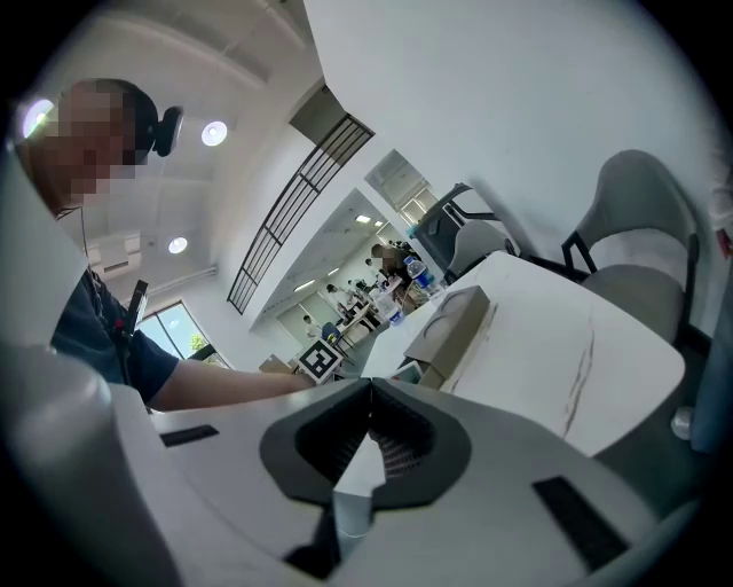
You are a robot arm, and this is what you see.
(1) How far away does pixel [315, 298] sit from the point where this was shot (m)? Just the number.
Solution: 5.40
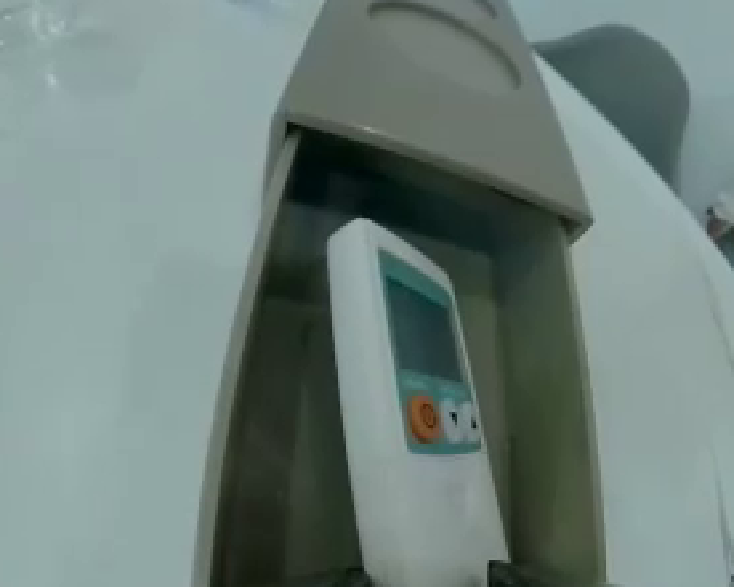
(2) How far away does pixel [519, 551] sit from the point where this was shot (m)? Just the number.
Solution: 0.12
